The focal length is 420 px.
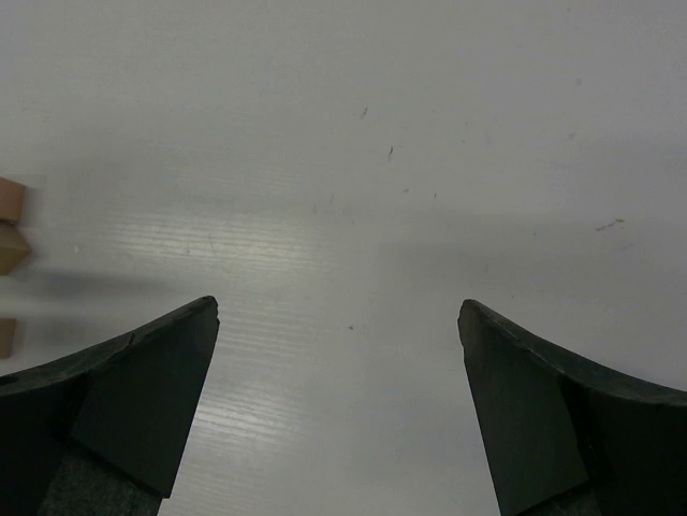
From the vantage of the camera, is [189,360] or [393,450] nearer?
[189,360]

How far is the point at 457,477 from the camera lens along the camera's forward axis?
258 mm

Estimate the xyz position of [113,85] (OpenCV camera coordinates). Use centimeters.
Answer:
(-18.6, -13.3, 32.6)

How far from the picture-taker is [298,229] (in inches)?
11.47

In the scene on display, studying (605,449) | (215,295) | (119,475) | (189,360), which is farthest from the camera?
(215,295)

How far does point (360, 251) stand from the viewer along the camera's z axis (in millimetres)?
284

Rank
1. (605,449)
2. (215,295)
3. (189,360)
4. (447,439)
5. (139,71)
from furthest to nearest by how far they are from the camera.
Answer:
(139,71) → (215,295) → (447,439) → (189,360) → (605,449)

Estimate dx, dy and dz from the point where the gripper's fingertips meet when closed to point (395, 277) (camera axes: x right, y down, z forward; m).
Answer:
(0.034, -0.004, 0.130)

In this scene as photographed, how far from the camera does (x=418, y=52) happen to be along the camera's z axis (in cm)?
29.8

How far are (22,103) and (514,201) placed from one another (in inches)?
15.13

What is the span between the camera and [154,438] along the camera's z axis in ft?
0.341

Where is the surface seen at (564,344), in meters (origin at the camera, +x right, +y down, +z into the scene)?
(0.132, 0.055, 0.261)

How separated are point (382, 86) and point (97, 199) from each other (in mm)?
227

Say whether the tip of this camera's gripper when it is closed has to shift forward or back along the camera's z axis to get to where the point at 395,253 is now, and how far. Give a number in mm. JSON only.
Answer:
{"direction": "forward", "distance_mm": 132}

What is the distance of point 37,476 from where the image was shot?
6.7 cm

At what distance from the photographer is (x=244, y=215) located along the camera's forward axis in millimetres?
298

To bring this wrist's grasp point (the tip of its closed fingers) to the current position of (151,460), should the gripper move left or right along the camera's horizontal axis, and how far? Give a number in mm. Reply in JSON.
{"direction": "left", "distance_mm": 44}

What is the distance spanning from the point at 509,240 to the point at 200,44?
27.0cm

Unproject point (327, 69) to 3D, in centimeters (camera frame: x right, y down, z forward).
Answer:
(-1.8, -13.5, 30.5)

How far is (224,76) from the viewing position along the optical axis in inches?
12.39

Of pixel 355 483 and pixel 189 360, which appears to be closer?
pixel 189 360

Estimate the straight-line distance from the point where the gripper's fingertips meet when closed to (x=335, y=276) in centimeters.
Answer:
13.5

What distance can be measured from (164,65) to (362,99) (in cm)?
15.8

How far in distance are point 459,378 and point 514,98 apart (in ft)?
0.625

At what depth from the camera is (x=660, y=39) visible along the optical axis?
0.279m
